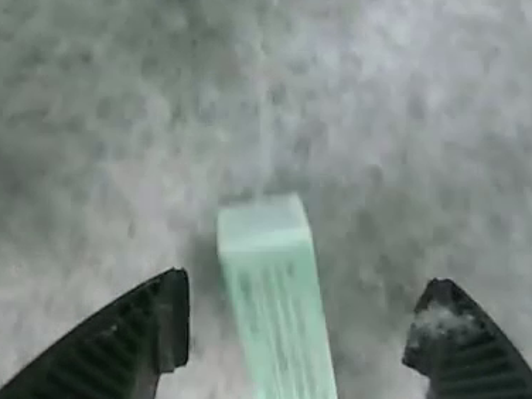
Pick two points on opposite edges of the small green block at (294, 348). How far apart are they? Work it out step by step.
Real size ≈ 1.6 cm
Edge pixels: (245, 357), (329, 343)
Size in the image = √((329 − 245)² + (357 − 343)²) = 85 px
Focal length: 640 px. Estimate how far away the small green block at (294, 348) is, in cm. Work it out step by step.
Distance = focal length × real size ÷ size in the image = 640 × 1.6 ÷ 85 = 12.0 cm
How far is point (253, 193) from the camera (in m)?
0.12
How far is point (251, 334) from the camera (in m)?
0.12
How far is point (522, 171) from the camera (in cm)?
12.1
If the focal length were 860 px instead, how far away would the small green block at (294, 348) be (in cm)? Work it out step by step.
Distance = focal length × real size ÷ size in the image = 860 × 1.6 ÷ 85 = 16.2 cm
